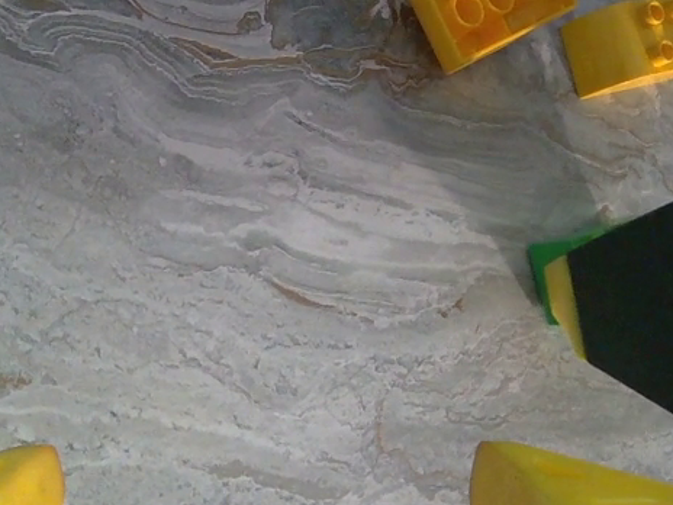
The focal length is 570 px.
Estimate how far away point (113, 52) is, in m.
0.170
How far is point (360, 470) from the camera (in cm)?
18.5
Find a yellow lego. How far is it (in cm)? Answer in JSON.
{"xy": [631, 44], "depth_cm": 22.3}
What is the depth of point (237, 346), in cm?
17.5
